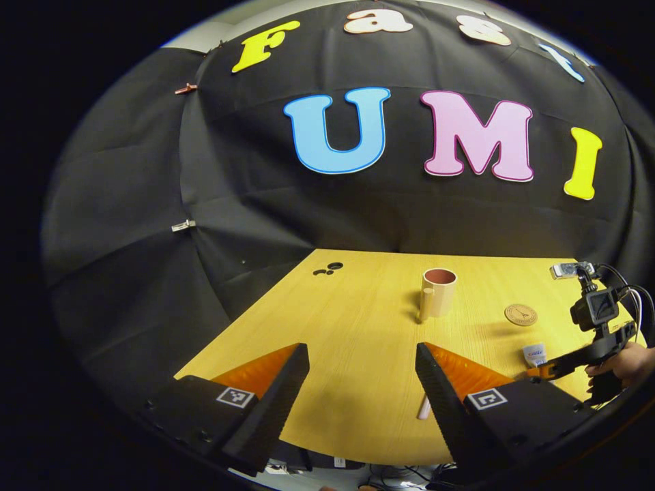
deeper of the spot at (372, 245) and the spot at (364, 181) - The spot at (372, 245).
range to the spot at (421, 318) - 0.410m.
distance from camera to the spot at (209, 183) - 0.681m.
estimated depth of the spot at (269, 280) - 0.850m.
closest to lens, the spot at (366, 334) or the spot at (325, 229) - The spot at (366, 334).
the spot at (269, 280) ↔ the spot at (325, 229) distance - 0.325m.
